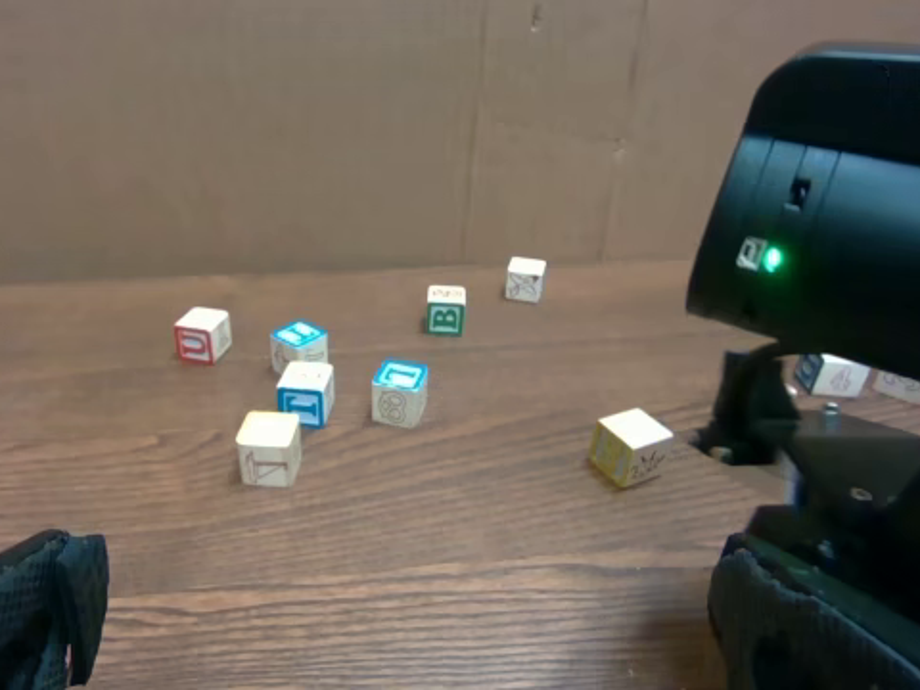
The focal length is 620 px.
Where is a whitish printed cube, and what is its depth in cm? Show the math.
Position in the image: (631, 443)
Edges: (598, 424), (660, 469)
Size in pixels = √((660 − 598)² + (469 − 424)²) = 77 px
True size ≈ 4.3 cm
Distance from the camera = focal length × true size / size in pixels = 620 × 4.3 / 77 = 34.6 cm
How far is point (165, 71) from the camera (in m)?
0.547
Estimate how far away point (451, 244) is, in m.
0.639
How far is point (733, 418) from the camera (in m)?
0.236
